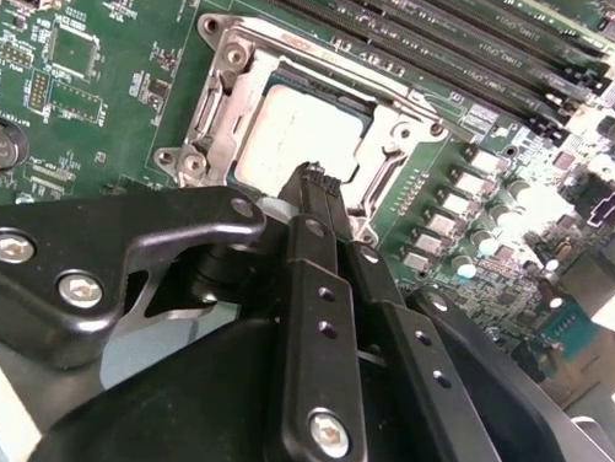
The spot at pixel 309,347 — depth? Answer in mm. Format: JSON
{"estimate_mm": 79}
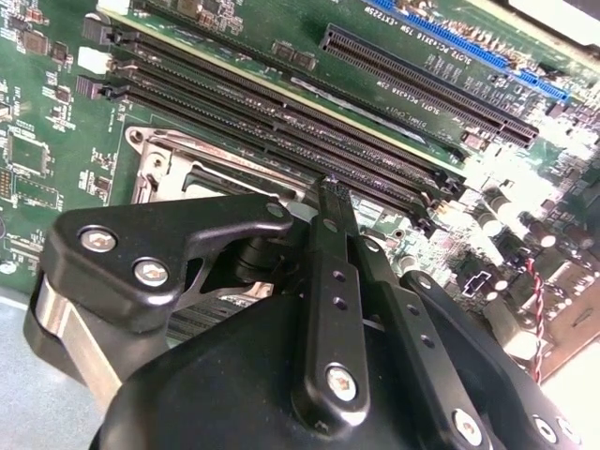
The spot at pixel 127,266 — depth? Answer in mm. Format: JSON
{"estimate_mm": 71}
